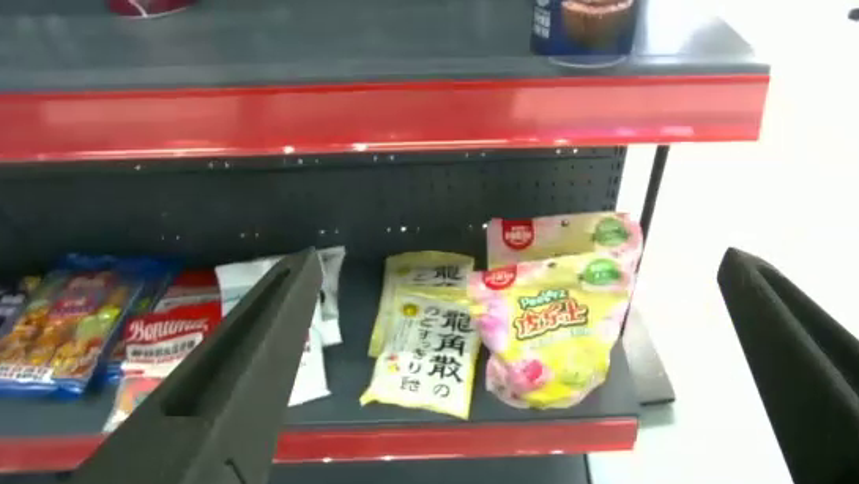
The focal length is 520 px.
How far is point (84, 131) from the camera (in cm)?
29.6
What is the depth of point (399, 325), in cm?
67.0
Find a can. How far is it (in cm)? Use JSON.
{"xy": [582, 29], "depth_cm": 28.1}
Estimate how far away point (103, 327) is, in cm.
67.5
